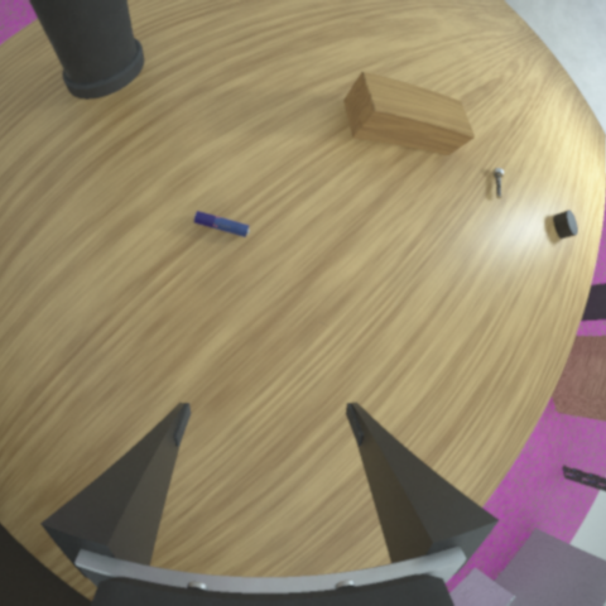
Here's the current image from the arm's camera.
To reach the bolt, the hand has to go right.
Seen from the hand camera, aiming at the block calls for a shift up.
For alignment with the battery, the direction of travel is left.
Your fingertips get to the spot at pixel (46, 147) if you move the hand 21.5 centimeters left, 17.8 centimeters up and 12.4 centimeters forward.
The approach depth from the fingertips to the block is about 14.2 centimeters.
